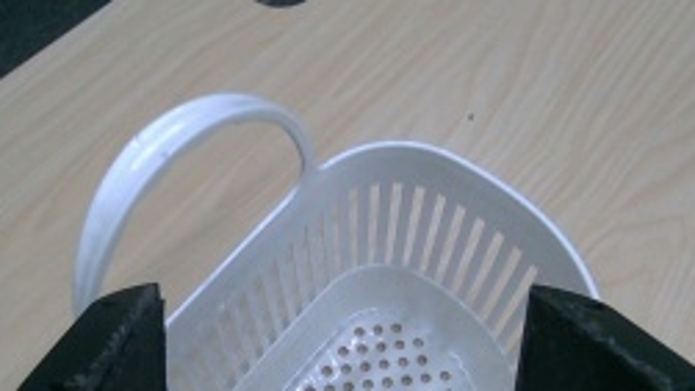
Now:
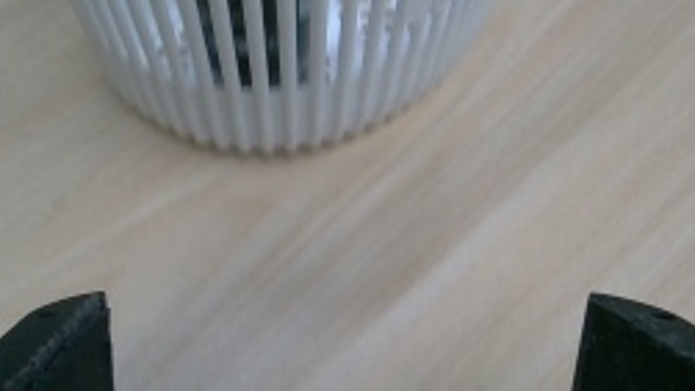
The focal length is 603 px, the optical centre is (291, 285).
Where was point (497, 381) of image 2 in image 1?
out of view
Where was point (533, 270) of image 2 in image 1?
out of view
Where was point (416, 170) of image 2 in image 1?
out of view
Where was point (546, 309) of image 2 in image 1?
out of view
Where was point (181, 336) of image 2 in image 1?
out of view
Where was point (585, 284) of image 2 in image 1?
out of view
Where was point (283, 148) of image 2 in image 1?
out of view
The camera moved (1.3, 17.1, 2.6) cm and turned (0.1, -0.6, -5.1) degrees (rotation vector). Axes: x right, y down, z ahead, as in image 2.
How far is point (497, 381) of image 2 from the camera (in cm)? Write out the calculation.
Same point in image 1: out of view, so can't triangulate
Depth ≈ 15.8 cm
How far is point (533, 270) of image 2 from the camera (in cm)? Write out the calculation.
Same point in image 1: out of view, so can't triangulate
Depth ≈ 17.4 cm
